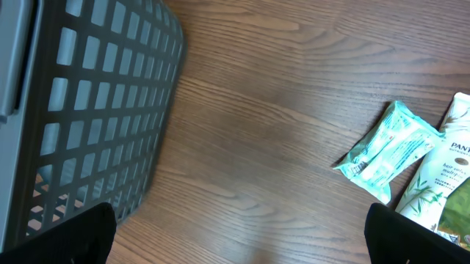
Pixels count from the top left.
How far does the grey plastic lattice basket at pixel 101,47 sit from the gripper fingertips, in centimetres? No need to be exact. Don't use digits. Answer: nineteen centimetres
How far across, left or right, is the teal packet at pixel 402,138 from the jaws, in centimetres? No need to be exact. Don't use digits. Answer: right: twenty-one centimetres
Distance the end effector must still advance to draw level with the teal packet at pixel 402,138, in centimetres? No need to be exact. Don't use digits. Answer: twenty centimetres
